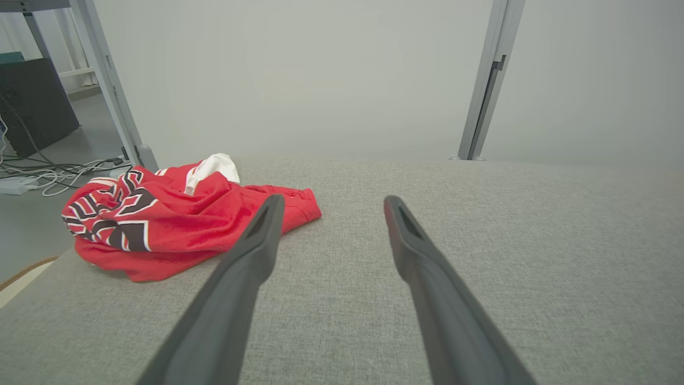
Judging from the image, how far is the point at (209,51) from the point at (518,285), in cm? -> approximately 78 cm
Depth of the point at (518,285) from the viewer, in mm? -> approximately 210 mm
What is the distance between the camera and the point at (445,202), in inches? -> approximately 12 in
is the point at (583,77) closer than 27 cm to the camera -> no
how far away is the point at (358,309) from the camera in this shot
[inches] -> approximately 8 in
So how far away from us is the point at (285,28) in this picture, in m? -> approximately 0.60 m
